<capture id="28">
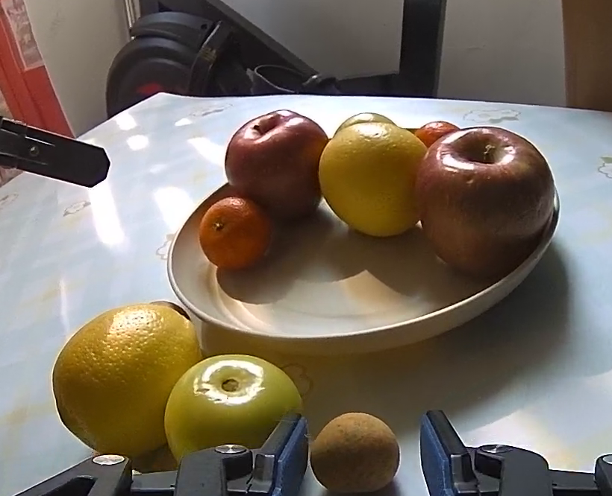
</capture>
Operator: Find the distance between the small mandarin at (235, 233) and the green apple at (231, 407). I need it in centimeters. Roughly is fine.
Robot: 13
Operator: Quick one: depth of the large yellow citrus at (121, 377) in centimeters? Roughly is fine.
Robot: 19
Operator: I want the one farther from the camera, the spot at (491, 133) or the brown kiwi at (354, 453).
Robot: spot at (491, 133)
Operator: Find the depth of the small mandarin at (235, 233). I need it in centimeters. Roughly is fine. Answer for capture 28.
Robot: 28
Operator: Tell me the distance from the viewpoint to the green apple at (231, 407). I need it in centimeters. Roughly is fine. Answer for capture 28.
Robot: 17
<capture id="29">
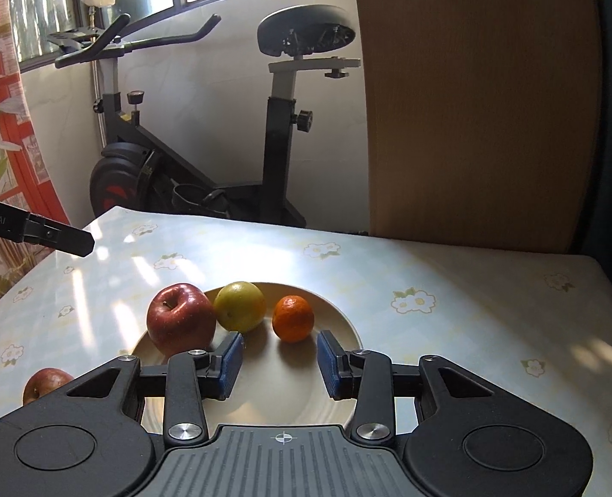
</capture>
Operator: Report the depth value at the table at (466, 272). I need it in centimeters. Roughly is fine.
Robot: 34
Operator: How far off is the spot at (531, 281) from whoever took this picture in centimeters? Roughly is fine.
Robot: 31
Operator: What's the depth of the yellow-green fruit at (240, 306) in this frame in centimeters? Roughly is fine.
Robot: 27
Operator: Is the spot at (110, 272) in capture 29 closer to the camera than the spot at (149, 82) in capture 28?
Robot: yes
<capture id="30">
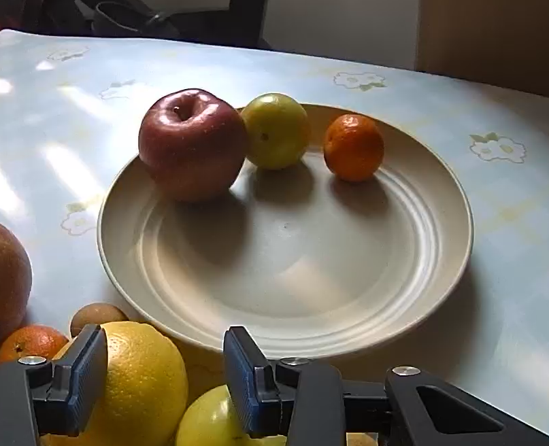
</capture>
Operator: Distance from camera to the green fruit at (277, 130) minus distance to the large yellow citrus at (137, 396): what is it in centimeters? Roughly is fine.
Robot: 14
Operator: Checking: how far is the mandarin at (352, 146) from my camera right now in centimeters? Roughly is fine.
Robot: 29
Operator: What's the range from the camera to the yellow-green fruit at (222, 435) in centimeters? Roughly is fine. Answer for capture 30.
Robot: 16
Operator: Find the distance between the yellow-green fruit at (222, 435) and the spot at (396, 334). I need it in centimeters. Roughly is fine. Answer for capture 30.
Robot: 8
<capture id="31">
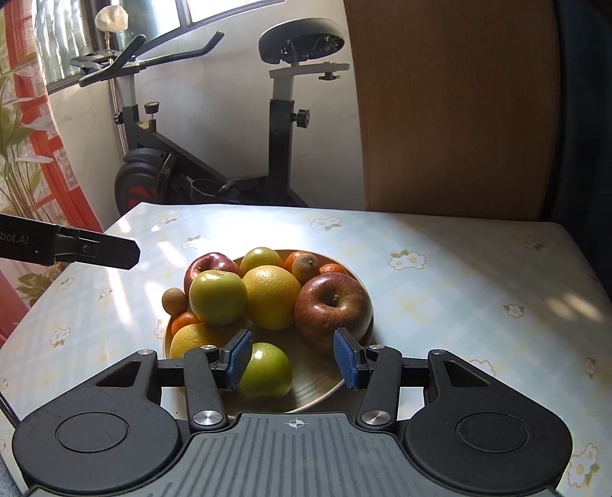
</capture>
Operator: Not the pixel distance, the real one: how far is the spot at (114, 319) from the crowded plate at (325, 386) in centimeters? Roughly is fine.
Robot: 29
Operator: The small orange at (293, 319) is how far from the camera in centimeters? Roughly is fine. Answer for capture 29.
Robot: 26
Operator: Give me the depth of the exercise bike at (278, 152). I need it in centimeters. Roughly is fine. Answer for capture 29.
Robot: 77
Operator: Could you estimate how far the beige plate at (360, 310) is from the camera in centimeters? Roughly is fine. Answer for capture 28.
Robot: 25
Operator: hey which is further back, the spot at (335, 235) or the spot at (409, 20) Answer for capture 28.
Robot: spot at (409, 20)
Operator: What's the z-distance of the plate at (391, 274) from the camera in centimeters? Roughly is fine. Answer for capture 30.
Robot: 26
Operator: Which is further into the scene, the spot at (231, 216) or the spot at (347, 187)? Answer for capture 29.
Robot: spot at (347, 187)
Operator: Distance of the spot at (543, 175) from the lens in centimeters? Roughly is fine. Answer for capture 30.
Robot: 33
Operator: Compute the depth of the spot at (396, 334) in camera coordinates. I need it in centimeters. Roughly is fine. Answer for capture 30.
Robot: 20
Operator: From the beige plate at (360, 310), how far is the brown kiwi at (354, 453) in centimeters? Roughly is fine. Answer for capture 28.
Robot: 10
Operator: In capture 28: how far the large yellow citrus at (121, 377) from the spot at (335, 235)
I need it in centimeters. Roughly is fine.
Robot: 15
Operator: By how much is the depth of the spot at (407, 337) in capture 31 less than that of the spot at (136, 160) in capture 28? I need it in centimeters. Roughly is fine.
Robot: 27
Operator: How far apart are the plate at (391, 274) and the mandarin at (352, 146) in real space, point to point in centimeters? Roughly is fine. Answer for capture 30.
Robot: 8
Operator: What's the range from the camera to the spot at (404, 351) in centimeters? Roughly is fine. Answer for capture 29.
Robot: 26
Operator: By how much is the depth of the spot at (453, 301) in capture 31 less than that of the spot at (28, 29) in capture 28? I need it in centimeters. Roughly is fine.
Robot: 62
